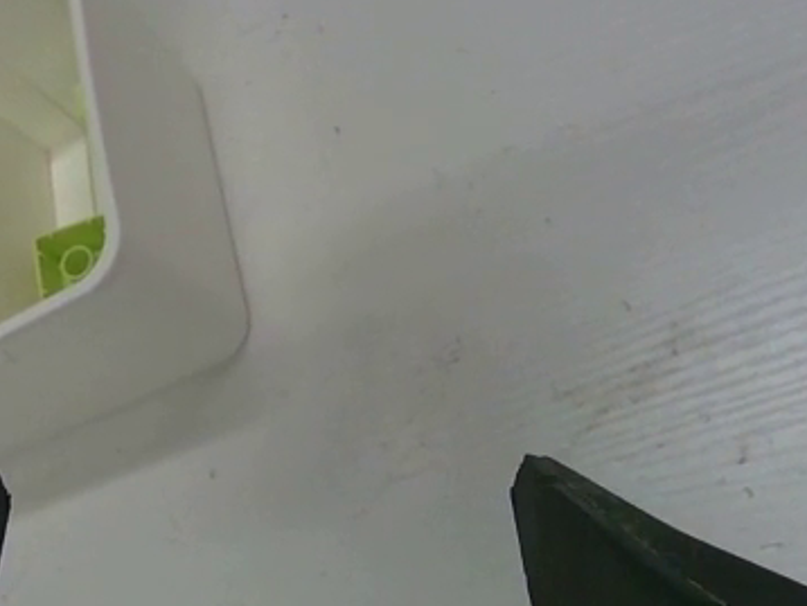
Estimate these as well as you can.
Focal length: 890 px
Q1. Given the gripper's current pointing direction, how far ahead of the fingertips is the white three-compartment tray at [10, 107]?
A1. 0.227 m

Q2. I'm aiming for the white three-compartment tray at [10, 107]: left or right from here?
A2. left

